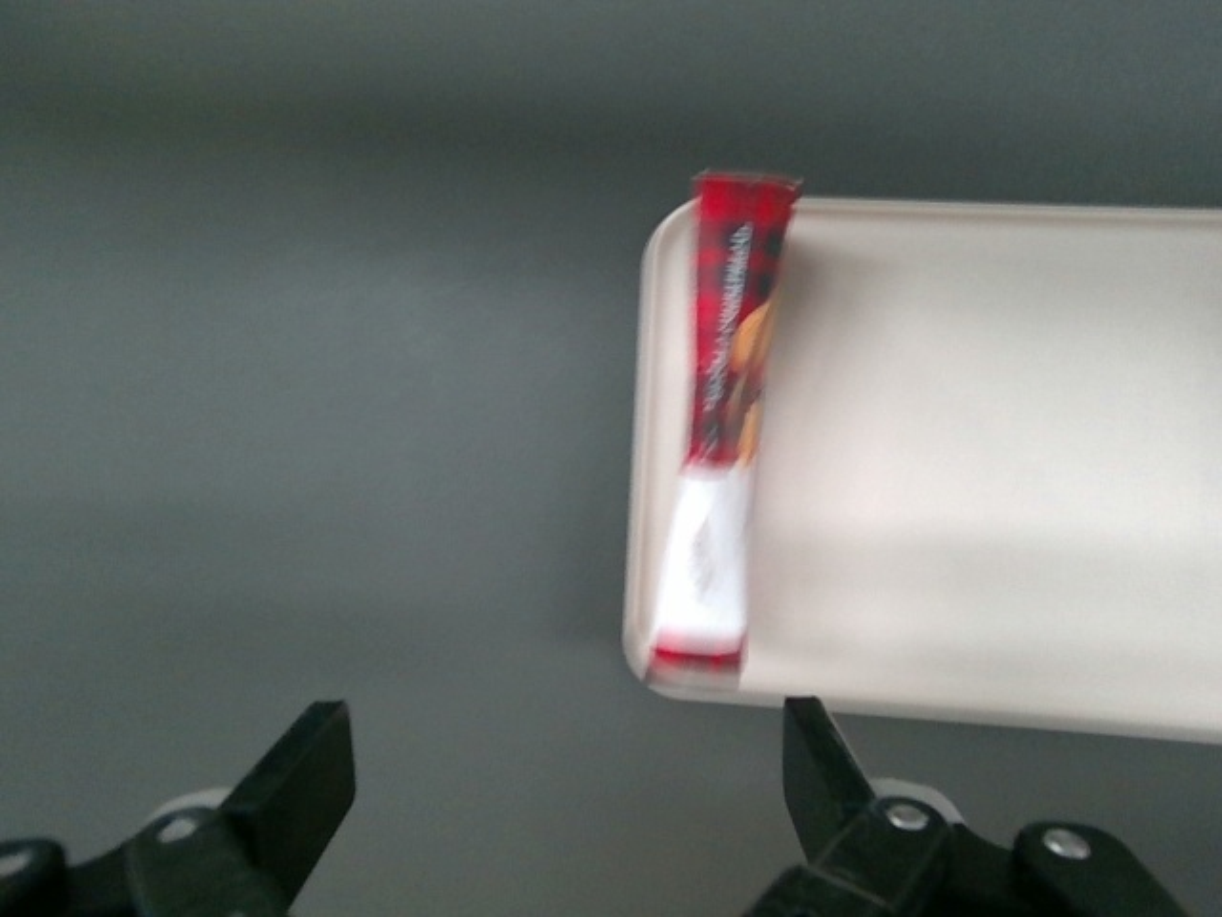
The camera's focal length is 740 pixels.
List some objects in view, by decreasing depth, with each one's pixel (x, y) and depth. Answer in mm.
white rectangular tray: [990, 490], 394 mm
red white snack stick: [699, 621], 308 mm

